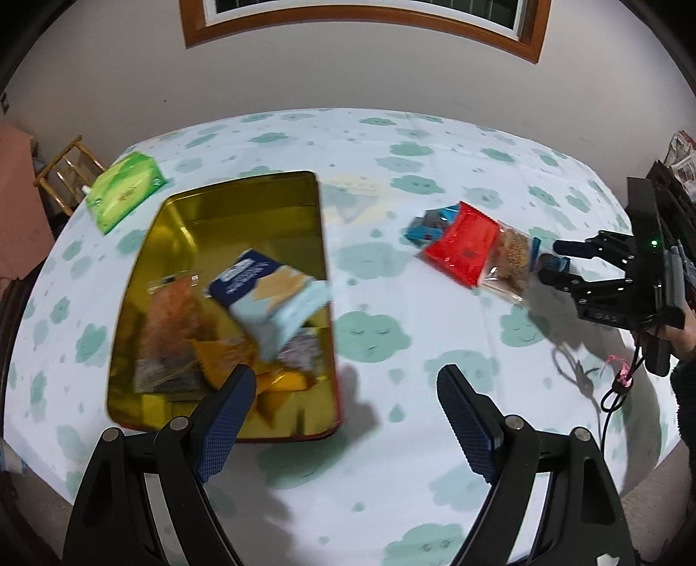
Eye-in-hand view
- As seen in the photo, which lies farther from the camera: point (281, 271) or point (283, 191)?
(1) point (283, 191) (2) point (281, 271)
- (1) point (283, 191)
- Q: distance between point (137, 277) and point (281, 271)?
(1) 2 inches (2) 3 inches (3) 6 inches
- (3) 6 inches
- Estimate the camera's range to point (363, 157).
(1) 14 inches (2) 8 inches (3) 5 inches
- (1) 14 inches
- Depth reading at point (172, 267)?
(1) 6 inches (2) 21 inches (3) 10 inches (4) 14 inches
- (3) 10 inches
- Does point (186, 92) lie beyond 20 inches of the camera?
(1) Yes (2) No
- (1) Yes
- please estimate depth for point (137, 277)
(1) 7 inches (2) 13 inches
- (1) 7 inches
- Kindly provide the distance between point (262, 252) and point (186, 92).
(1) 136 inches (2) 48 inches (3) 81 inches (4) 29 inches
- (2) 48 inches
